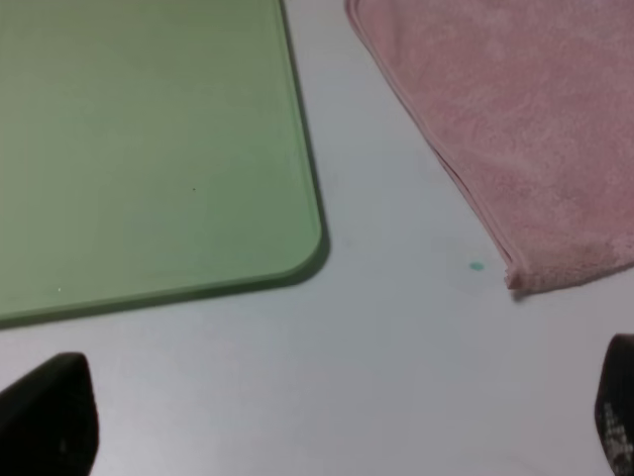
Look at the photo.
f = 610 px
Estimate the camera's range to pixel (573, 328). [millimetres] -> I'd say 375 mm.
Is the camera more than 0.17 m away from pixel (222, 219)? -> Yes
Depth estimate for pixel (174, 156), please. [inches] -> About 18.1 in from the camera.
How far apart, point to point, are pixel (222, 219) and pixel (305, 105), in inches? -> Looks like 4.9 in.
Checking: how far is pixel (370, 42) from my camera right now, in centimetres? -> Pixel (370, 42) sits about 52.3 cm away.
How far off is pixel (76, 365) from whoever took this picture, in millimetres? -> Approximately 115 mm.
